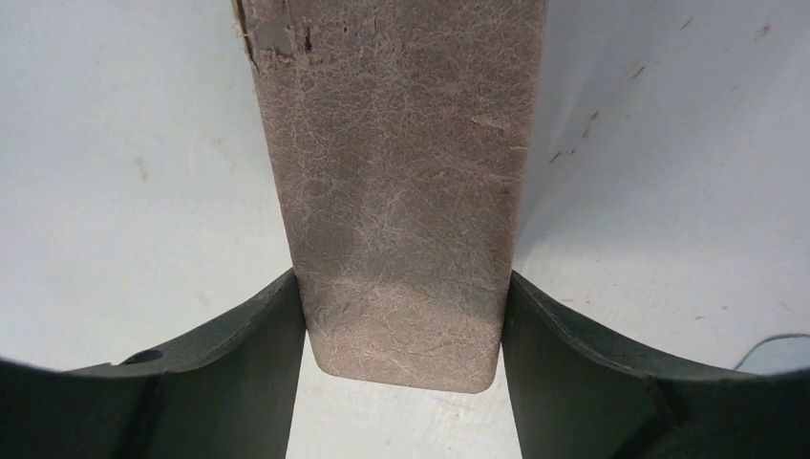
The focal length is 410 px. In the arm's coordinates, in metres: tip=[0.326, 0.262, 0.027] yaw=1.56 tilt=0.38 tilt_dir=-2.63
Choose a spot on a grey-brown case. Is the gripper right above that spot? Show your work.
Grey-brown case: pixel (401, 191)
Where the gripper would land: (404, 276)
Error right in the image ~ 0.005 m
Error up in the image ~ 0.046 m
Image right, in the arm's axes = (cos(yaw), sin(yaw)) = (cos(1.56), sin(1.56)) = (0.011, 1.000)
Image up, in the arm's axes = (-sin(yaw), cos(yaw)) = (-1.000, 0.011)
Move = error right * image right + error up * image up = 0.005 * (0.011, 1.000) + 0.046 * (-1.000, 0.011) = (-0.046, 0.006) m
Target = tip + move = (0.326, 0.262) + (-0.046, 0.006) = (0.280, 0.268) m
Length of the move = sqrt((-0.046)**2 + 0.006**2) = 0.046 m
Lined up (within 0.02 m)? 0.046 >= 0.02, so no
